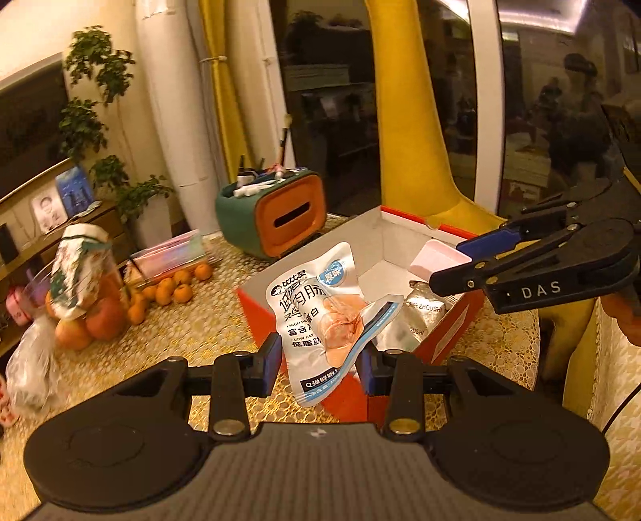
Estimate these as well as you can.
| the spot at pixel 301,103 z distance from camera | 159.3 cm. |
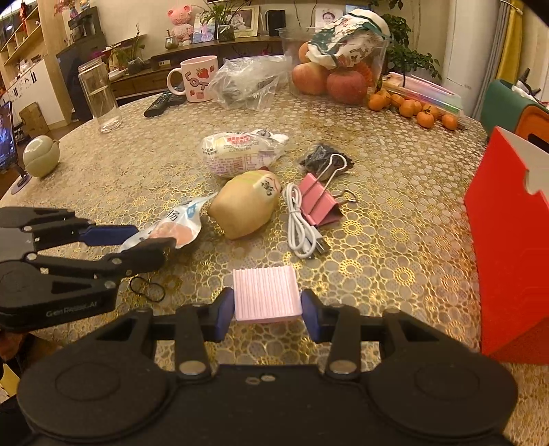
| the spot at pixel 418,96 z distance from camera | 39.1 cm. |
